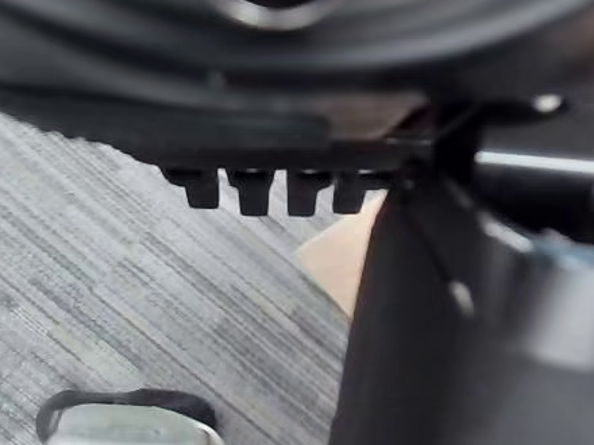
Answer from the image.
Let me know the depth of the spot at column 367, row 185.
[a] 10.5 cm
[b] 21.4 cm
a
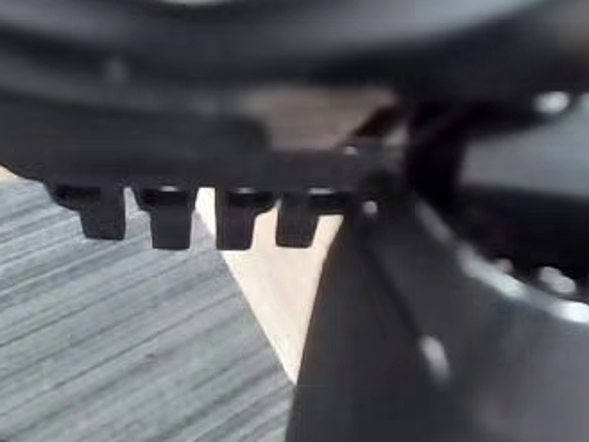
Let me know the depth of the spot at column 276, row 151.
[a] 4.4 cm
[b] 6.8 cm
b
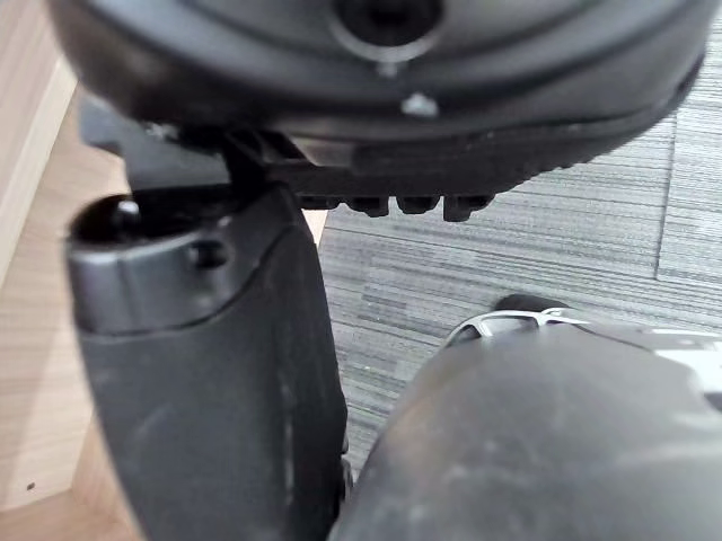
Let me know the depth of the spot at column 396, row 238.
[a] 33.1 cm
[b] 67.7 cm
b
